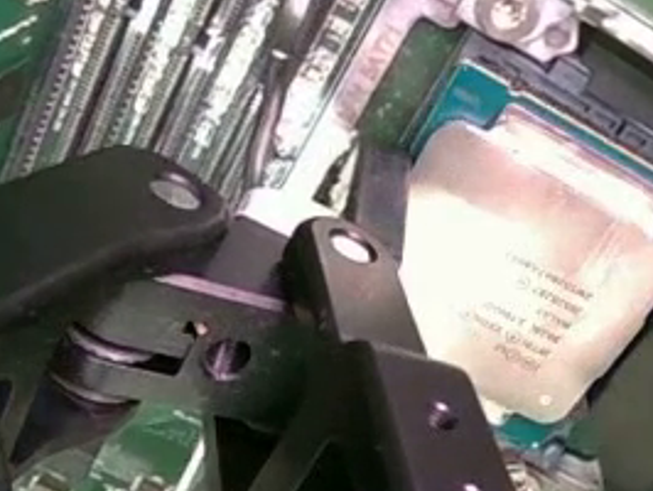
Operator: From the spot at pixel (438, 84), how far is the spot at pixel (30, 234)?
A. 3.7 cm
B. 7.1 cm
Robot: B
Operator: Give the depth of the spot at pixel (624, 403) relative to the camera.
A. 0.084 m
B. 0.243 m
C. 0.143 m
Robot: C
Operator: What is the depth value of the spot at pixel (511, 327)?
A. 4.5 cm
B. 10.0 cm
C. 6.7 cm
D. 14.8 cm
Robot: D
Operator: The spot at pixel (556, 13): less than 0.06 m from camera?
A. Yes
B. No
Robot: B
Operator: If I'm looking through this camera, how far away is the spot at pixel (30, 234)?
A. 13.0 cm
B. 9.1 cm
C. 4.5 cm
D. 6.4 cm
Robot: B
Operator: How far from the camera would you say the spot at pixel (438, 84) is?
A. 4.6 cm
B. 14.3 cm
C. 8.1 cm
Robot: B
